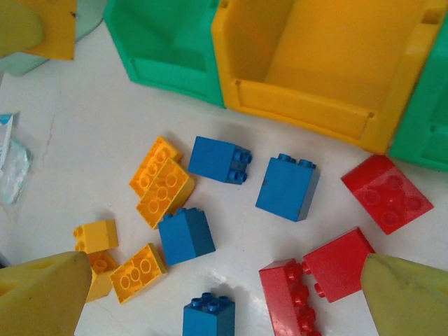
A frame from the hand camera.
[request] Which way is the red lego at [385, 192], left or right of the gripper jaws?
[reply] right
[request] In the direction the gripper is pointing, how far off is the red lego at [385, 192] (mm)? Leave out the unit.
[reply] 80
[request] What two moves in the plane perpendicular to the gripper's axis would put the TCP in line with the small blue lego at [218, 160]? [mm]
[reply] left 6; down 22
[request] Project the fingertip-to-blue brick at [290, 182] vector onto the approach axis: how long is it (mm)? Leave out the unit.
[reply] 98
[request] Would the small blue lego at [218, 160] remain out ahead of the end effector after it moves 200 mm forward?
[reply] Nope
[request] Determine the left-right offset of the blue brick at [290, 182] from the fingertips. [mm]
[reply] right 44
